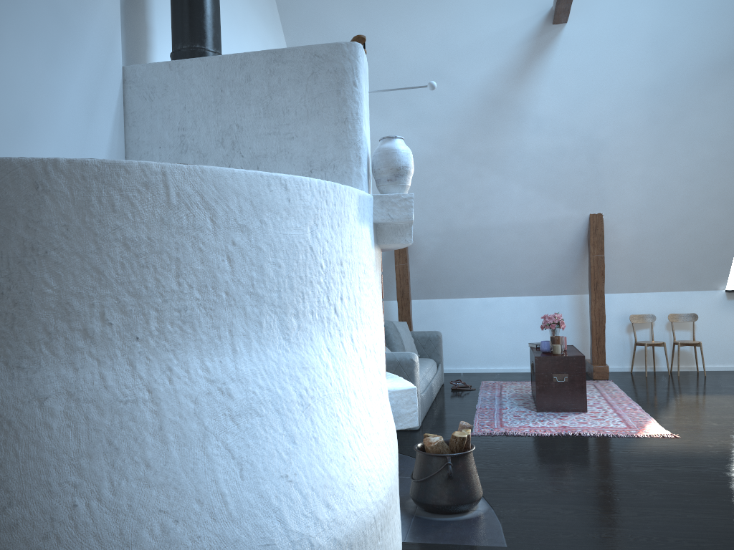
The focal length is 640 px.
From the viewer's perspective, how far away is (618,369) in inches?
304

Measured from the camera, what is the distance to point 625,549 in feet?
8.95

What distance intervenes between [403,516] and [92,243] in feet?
6.96

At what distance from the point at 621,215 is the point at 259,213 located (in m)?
5.80

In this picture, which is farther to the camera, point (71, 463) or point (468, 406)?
point (468, 406)

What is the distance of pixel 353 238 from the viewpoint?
104 inches

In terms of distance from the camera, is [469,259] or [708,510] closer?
[708,510]

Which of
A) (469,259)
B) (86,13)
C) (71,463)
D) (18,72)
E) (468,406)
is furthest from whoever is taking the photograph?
(469,259)

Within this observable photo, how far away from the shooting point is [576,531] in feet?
9.64

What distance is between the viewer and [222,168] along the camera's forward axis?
6.94 feet

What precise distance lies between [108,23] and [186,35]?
469mm

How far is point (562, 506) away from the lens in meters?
3.27

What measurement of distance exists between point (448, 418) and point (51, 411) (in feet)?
13.4

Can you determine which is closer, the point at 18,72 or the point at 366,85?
the point at 18,72

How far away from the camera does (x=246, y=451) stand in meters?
1.92

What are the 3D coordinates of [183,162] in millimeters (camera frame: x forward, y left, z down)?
(3077, 886, -546)

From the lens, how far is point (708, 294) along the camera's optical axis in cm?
754

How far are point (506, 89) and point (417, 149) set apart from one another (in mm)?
1109

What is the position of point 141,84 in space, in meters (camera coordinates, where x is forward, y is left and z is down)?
(3.13, 1.11, -0.94)

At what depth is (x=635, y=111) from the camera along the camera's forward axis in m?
6.24

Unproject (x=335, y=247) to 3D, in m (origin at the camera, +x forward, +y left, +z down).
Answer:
(2.51, 0.13, -0.11)

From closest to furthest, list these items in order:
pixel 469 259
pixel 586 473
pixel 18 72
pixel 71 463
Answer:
pixel 71 463
pixel 18 72
pixel 586 473
pixel 469 259

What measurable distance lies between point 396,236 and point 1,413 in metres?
1.82
